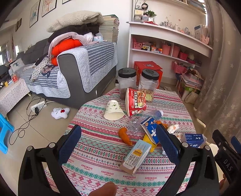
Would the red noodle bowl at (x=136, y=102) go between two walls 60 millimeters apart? no
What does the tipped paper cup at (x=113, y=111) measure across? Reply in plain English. I'd estimate 87 millimeters.
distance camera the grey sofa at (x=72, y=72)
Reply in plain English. Roughly 524 millimeters from the viewpoint.
